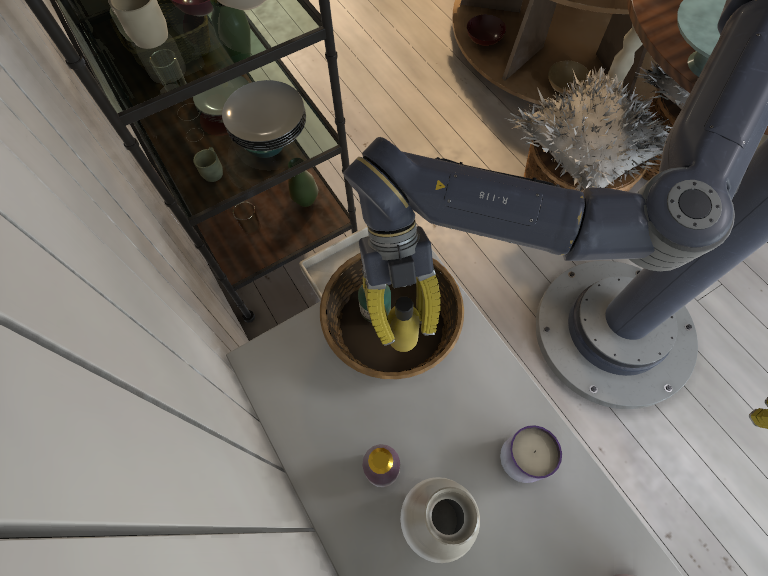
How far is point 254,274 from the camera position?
65.14 inches

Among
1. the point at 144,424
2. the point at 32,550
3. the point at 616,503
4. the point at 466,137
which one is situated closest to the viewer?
the point at 32,550

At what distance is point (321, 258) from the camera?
5.256 ft

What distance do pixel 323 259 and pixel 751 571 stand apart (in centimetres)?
156.9

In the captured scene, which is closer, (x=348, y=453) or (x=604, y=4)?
(x=348, y=453)

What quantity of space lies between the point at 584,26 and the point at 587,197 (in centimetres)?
224.5

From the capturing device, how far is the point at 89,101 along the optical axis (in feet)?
3.722

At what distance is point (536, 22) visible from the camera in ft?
6.923

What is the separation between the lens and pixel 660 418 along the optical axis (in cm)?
167.8

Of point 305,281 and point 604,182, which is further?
point 305,281

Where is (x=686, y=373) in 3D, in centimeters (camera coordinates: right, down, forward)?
(100.9, 28.5, 169.5)

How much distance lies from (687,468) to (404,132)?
1644 mm

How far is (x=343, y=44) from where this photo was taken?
246.8cm

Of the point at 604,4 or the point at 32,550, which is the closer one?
the point at 32,550

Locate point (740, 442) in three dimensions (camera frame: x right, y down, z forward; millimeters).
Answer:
(1151, 499, 1641)

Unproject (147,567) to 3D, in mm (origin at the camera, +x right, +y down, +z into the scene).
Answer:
(-118, 139, 253)

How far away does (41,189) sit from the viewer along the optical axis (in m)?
0.428

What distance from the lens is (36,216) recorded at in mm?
379

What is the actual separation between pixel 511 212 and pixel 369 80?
2.000m

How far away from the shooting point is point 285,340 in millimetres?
972

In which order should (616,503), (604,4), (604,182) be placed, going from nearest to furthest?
(616,503), (604,182), (604,4)

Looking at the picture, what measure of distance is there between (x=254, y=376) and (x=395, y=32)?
2.126 meters

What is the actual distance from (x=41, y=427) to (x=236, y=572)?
0.681 ft
